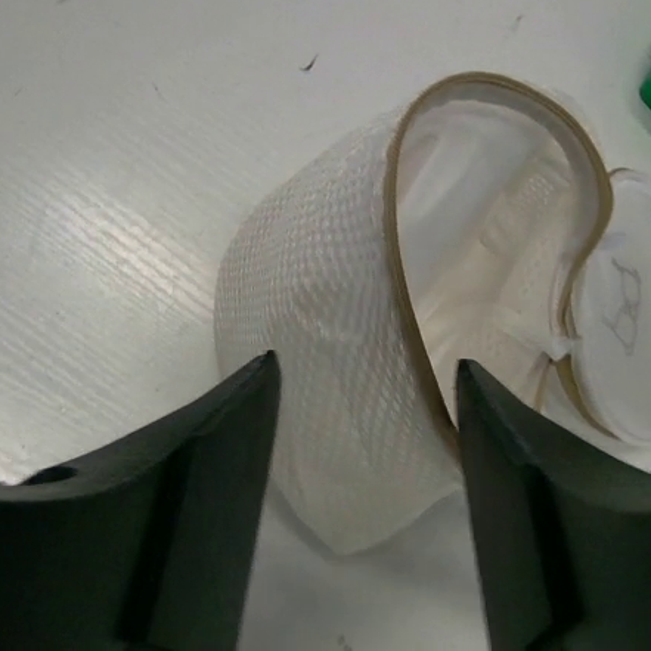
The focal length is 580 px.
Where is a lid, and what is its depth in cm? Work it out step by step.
Location: (638, 315)
Edges: (638, 174), (638, 443)
Size in pixels = 443 - 174 = 269 px
True size ~ 17.2 cm
Depth = focal length * true size / size in pixels = 580 * 17.2 / 269 = 37.1 cm
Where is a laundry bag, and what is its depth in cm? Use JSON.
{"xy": [428, 245], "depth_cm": 19.9}
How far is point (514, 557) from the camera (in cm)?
7.7
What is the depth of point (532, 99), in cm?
17.3
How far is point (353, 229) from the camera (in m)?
0.154
